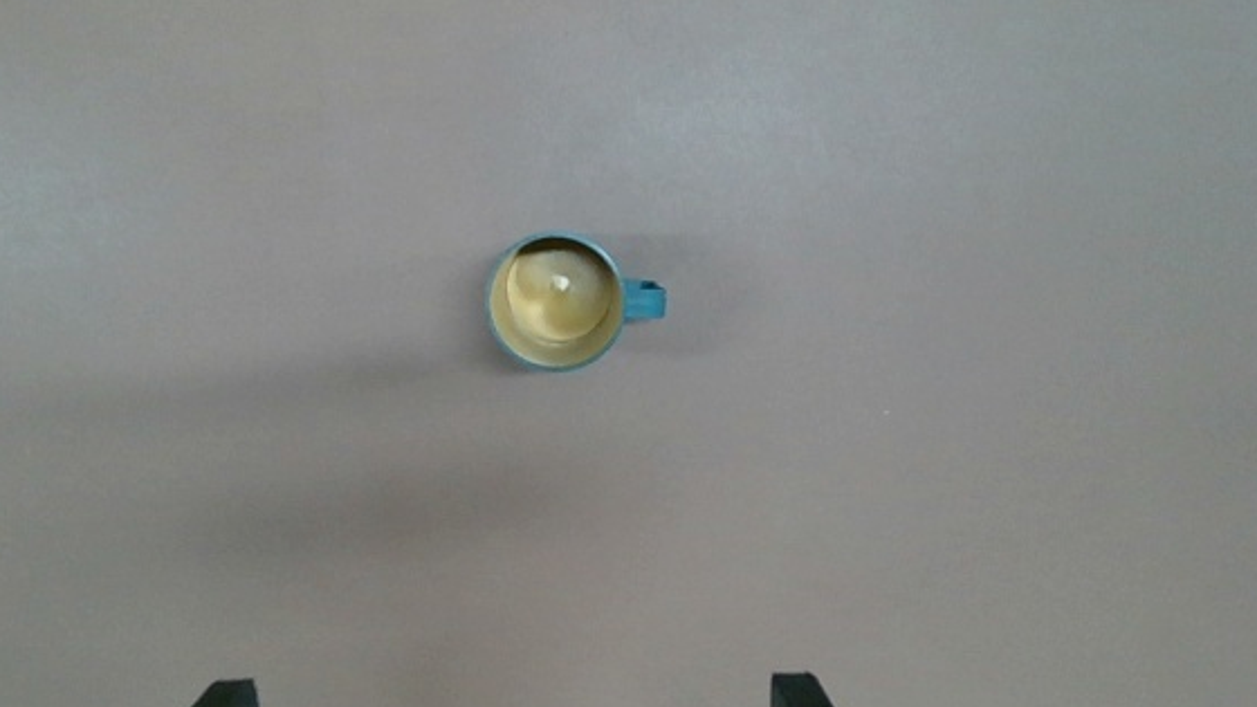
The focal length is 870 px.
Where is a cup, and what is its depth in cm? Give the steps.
Location: (560, 304)
Edges: (498, 261), (613, 340)
Apparent span = sqrt((613 - 498)^2 + (340 - 261)^2) = 140 px
Real span ≈ 9.3 cm
Distance = focal length * real span / apparent span = 870 * 9.3 / 140 = 57.8 cm
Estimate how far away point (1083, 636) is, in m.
0.63
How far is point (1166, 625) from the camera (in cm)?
62.4
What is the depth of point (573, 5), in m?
0.56
